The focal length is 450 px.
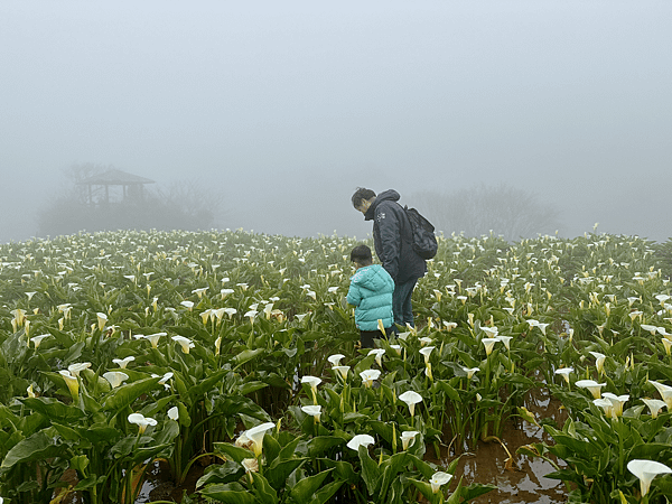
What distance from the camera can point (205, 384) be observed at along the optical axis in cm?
282

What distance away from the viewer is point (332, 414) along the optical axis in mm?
2660

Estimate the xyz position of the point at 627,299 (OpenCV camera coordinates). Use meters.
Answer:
(3.85, 0.63, 5.89)

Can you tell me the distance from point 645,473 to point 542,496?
1208mm

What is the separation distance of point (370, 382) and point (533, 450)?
1.26 m

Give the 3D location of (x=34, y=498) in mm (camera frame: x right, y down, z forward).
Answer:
(-1674, 1370, 2473)

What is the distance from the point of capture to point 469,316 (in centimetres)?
455

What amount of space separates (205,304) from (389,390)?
2.98 m

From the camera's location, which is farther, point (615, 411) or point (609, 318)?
point (609, 318)

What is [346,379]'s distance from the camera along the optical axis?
10.8 feet

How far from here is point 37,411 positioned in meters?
2.26

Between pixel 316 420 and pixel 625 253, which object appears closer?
pixel 316 420

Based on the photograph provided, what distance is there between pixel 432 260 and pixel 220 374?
26.0ft

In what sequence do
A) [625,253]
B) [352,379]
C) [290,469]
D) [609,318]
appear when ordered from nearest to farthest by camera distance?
[290,469], [352,379], [609,318], [625,253]

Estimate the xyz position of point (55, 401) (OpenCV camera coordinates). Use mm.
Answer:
(-1425, 759, 2264)

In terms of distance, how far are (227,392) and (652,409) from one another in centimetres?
259

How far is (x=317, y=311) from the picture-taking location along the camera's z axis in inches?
229

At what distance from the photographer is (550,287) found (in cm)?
744

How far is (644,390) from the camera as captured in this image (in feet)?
10.5

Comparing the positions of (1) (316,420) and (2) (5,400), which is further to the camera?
(2) (5,400)

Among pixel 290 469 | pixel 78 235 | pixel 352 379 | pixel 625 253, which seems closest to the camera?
pixel 290 469

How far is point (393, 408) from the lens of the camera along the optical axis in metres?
2.97

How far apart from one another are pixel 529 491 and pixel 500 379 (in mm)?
758
